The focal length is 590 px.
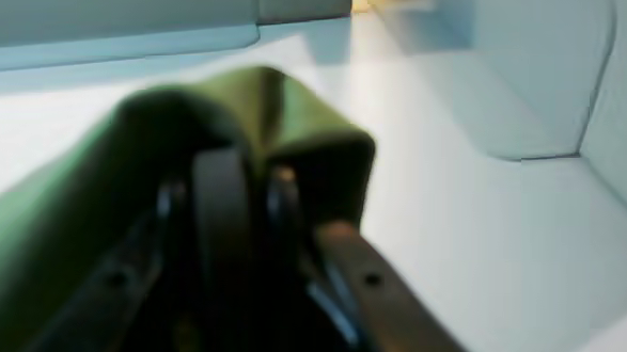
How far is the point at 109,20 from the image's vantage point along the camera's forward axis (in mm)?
604

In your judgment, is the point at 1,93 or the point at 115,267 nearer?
the point at 115,267

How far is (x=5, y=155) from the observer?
41.4cm

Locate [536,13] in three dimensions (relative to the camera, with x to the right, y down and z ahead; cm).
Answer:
(15.6, -11.3, 44.8)

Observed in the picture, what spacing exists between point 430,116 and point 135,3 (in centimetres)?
33.1

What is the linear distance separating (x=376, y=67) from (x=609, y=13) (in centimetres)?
20.8

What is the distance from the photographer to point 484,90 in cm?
49.7

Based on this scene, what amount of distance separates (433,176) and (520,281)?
10.3cm

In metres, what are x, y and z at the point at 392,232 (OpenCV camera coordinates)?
(0.044, 0.033, 0.341)

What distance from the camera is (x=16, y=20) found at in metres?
0.586

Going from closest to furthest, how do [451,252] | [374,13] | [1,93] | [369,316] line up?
[369,316] < [451,252] < [1,93] < [374,13]

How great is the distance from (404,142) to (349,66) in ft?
0.459

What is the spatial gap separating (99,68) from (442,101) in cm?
31.7

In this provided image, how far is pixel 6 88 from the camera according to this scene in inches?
20.53

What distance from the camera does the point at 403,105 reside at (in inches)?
18.89

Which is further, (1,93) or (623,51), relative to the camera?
(1,93)

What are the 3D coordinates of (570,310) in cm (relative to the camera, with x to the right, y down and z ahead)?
(12.3, 6.6, 29.1)

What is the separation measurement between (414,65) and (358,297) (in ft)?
1.590

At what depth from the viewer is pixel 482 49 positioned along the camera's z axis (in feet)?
1.766

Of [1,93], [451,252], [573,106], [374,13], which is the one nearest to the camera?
[451,252]

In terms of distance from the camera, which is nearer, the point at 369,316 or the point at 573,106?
the point at 369,316

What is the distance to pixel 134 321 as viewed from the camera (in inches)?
2.92

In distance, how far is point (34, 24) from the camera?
0.590 metres
